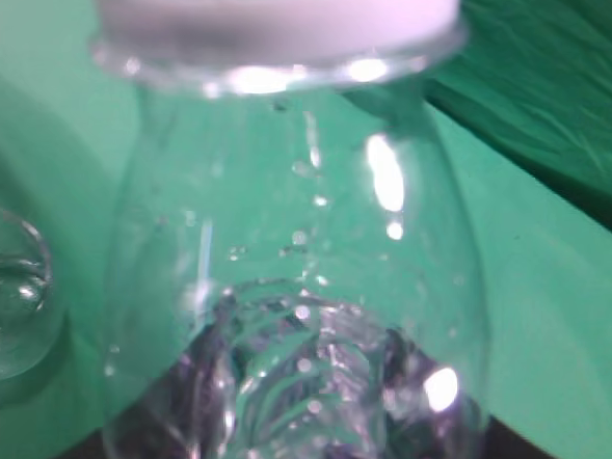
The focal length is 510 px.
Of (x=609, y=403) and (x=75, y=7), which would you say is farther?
(x=75, y=7)

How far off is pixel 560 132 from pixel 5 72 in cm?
47.5

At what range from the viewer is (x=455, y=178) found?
456mm

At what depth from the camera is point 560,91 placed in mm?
425

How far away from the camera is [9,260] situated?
1.153 feet

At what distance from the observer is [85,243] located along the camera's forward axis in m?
0.368

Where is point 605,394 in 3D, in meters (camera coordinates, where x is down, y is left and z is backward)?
(0.121, -0.221, -0.385)

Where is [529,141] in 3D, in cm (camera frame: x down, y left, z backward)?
(-8.1, -20.6, -47.2)

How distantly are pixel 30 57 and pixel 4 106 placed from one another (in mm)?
53

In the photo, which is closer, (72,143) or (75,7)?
(72,143)

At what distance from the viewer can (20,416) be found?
318 mm

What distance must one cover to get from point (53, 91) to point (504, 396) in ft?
1.393

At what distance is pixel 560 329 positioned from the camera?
1.323ft

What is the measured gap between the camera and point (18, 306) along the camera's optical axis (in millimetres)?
340

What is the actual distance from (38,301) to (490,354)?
0.322 metres

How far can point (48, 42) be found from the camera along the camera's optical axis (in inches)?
17.32

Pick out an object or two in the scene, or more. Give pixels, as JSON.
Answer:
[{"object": "water bottle", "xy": [297, 290]}]

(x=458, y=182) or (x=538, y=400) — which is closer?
(x=538, y=400)
